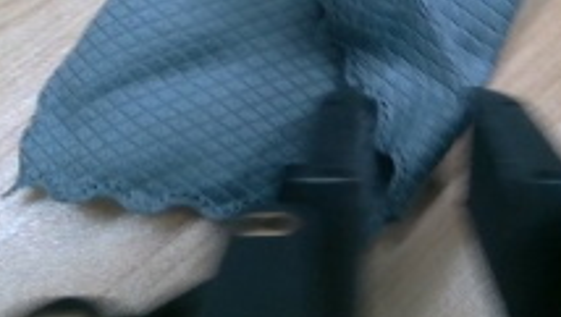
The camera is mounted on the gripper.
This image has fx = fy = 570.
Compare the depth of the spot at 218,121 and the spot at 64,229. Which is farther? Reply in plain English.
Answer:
Between the spot at 218,121 and the spot at 64,229, the object deeper in the scene is the spot at 64,229.
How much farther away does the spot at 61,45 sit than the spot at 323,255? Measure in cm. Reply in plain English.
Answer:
Measured from the camera, the spot at 61,45 sits behind the spot at 323,255 by 5.0 centimeters.
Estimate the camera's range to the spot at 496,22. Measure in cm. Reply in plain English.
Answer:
The spot at 496,22 has a depth from the camera of 9.9 centimeters.
